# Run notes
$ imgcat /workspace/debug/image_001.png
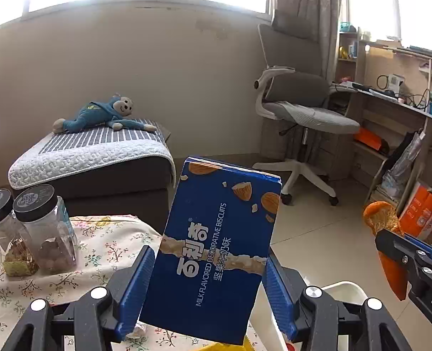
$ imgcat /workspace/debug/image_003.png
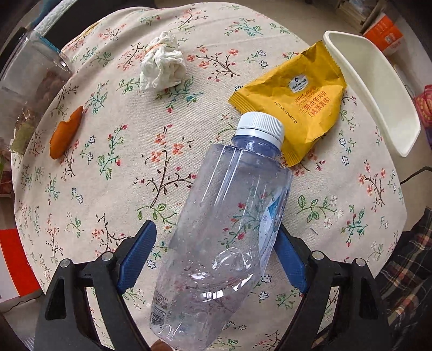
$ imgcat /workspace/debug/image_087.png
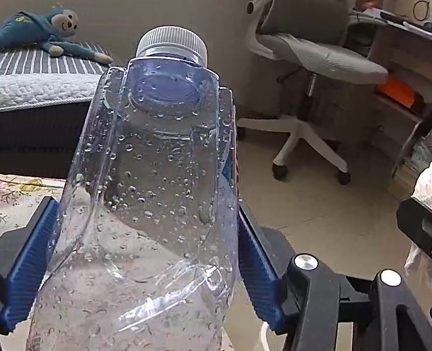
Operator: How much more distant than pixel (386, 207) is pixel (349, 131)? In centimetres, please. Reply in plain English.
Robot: Pixel (349, 131) is more remote from the camera than pixel (386, 207) by 35 centimeters.
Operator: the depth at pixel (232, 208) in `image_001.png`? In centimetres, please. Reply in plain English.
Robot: Pixel (232, 208) in `image_001.png` is at a depth of 11 centimeters.
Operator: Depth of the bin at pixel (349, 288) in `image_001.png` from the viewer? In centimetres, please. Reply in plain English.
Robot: Seen from the camera, the bin at pixel (349, 288) in `image_001.png` lies at a depth of 35 centimeters.
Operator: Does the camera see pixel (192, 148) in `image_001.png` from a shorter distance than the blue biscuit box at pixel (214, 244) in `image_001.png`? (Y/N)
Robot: N
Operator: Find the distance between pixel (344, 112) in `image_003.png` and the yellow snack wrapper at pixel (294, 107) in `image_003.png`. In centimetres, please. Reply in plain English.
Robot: In the real scene, pixel (344, 112) in `image_003.png` and the yellow snack wrapper at pixel (294, 107) in `image_003.png` are separated by 7 centimeters, point to point.
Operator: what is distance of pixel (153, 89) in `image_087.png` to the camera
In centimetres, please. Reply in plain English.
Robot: The z-distance from the camera to pixel (153, 89) in `image_087.png` is 10 centimeters.
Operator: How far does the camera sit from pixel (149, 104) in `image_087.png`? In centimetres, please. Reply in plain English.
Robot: Pixel (149, 104) in `image_087.png` sits 10 centimeters from the camera.
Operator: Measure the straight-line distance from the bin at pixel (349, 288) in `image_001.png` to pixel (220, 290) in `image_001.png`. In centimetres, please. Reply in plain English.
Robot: Between the bin at pixel (349, 288) in `image_001.png` and pixel (220, 290) in `image_001.png`, the distance is 41 centimeters.
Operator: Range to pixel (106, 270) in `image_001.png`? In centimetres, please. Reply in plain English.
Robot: From where the picture was taken, pixel (106, 270) in `image_001.png` is about 34 centimeters away.
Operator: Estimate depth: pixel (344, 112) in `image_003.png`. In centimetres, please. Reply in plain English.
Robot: Pixel (344, 112) in `image_003.png` has a depth from the camera of 12 centimeters.
